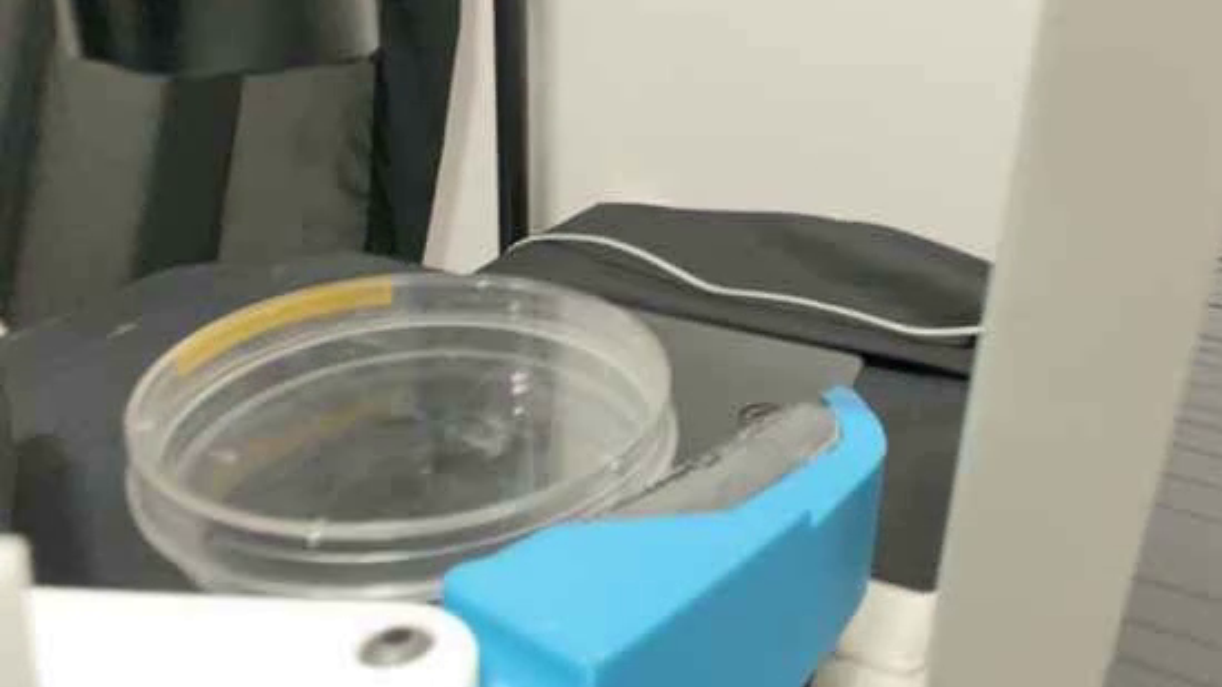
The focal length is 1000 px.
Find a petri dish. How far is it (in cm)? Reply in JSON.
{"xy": [412, 432], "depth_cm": 19.1}
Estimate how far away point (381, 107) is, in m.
0.957
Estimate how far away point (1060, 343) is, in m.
0.112
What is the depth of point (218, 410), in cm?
18.4
